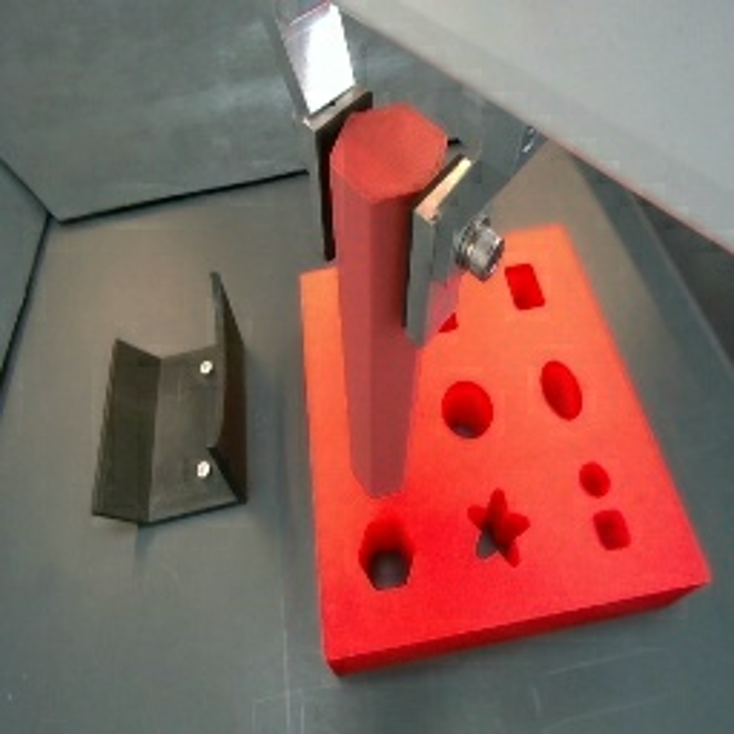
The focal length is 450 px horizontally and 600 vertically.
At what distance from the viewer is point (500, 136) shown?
3.78 inches

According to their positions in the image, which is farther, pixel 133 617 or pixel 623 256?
pixel 623 256

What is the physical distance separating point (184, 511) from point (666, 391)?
15.76 inches

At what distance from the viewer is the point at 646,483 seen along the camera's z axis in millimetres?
289

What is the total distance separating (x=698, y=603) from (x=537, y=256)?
220 mm

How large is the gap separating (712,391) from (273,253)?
16.12 inches

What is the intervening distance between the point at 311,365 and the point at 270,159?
0.835ft

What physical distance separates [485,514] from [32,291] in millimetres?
483

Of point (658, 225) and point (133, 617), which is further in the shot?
point (658, 225)

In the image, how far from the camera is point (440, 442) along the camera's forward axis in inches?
12.25

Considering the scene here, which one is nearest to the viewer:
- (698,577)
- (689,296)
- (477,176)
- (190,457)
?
(477,176)

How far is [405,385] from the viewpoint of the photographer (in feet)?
0.564

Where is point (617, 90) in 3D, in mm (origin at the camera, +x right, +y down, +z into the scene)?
(37, -29, 62)

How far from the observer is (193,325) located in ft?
1.432

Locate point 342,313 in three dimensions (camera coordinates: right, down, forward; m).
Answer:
(-0.006, -0.014, 0.154)

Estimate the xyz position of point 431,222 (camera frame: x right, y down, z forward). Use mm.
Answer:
(17, -26, 107)

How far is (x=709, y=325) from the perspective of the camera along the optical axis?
0.392 metres

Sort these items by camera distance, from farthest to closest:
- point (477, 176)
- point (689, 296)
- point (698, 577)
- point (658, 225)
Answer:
point (658, 225)
point (689, 296)
point (698, 577)
point (477, 176)

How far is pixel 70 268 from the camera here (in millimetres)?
481

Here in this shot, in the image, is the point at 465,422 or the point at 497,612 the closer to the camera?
the point at 497,612

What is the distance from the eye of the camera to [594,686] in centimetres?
28.5

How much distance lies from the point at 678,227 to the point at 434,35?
1.471 feet

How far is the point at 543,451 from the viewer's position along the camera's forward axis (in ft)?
0.994
